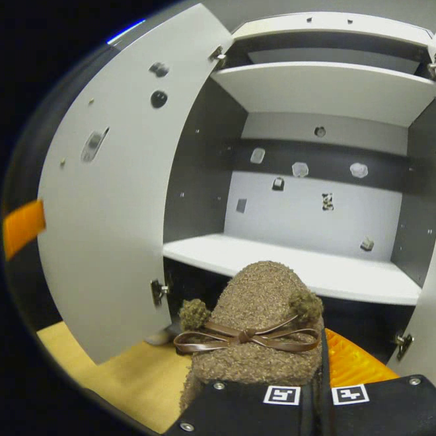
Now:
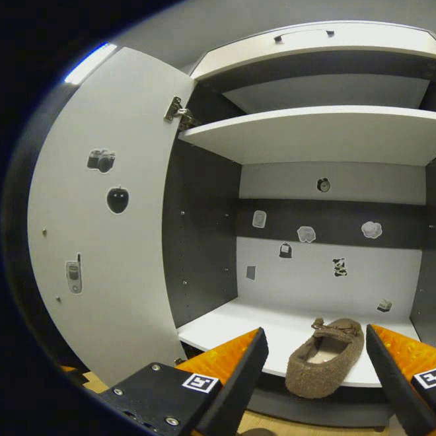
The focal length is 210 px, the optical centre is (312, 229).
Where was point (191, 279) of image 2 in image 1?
[188, 198]
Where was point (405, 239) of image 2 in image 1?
[388, 181]
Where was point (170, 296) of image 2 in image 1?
[167, 206]
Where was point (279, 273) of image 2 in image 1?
[269, 206]
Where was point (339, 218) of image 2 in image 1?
[331, 159]
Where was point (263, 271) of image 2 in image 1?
[253, 204]
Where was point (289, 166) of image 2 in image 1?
[291, 115]
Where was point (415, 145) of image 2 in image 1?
[400, 104]
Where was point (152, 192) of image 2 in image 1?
[183, 102]
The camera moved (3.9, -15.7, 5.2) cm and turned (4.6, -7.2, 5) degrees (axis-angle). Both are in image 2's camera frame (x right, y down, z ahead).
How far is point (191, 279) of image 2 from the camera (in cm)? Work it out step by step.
Same point in image 1: (188, 198)
Lens distortion: too large to triangulate
Depth ≈ 40.5 cm
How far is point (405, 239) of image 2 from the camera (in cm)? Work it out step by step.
Same point in image 1: (388, 181)
Lens distortion: too large to triangulate
Depth ≈ 50.1 cm
